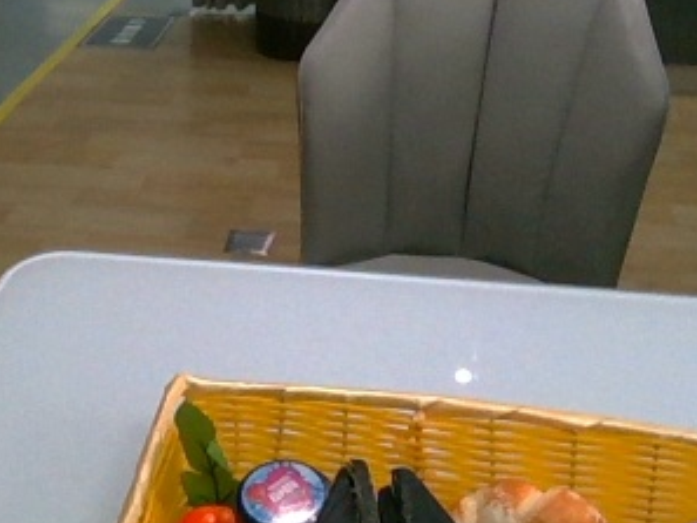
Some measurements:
Of pixel (404, 254) and pixel (458, 352), which sits deeper in the scene? -> Pixel (404, 254) is further away.
Of pixel (432, 390) and pixel (360, 238), which sits deeper in the scene? -> Pixel (360, 238) is further away.
Of pixel (329, 179) and pixel (132, 369), which sits deeper in the scene? -> Pixel (329, 179) is further away.
Please tell me the depth of pixel (334, 521) as seen from the camera. -> 8.6 centimeters, roughly.
How far apart are pixel (432, 390) and pixel (360, 238) in real space, point to point? -> Around 62.6 centimeters.
